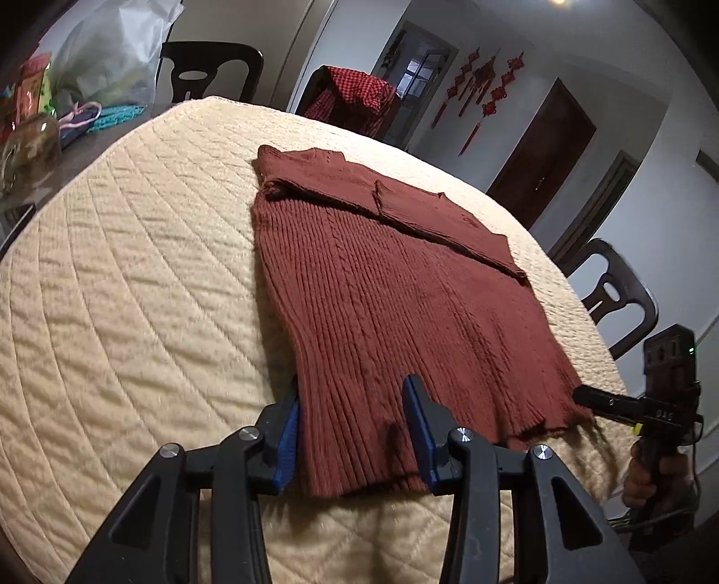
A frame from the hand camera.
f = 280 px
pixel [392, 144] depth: 135.8 inches
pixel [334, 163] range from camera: 12.7 inches
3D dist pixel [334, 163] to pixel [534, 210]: 126.2 inches
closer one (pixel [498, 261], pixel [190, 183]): Pixel [190, 183]
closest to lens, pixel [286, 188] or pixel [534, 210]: Pixel [286, 188]
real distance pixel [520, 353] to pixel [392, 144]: 159.5 inches
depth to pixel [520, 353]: 8.1 inches
